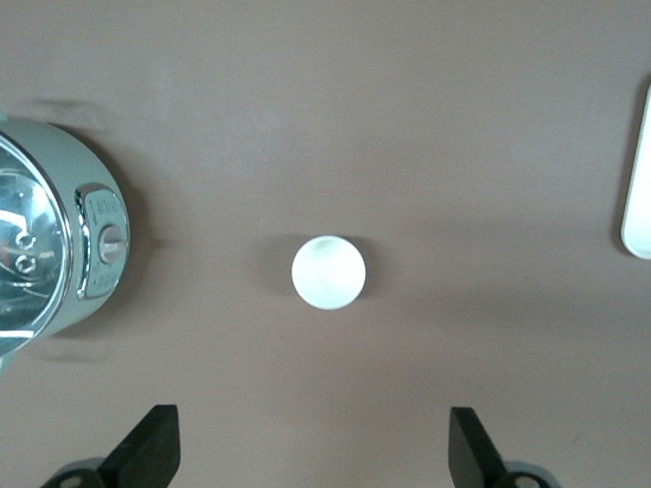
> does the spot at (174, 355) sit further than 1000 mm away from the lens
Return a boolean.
False
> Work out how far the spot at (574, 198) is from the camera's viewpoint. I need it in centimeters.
54.0 cm.
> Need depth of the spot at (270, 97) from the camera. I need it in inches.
21.3 in.
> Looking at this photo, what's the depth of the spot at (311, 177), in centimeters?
55.3 cm.
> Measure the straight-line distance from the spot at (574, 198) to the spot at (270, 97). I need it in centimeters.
38.0 cm.
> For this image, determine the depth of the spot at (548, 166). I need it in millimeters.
537 mm.
